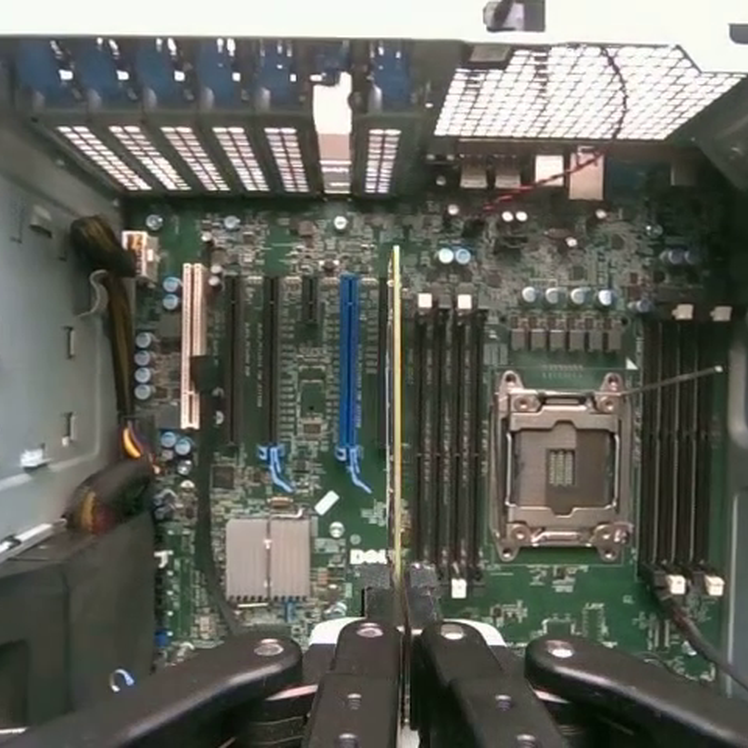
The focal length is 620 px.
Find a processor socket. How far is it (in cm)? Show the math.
Position in the image: (560, 444)
Endpoints: (559, 545), (561, 391)
Size in pixels = √((561 - 559)² + (545 - 391)²) = 154 px
Real size ≈ 8.3 cm
Distance from the camera = focal length × real size / size in pixels = 620 × 8.3 / 154 = 33.4 cm
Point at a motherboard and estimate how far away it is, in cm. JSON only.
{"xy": [557, 354], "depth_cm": 33.2}
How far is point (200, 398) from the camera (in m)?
0.315
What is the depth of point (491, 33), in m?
0.182
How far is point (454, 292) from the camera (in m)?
0.328
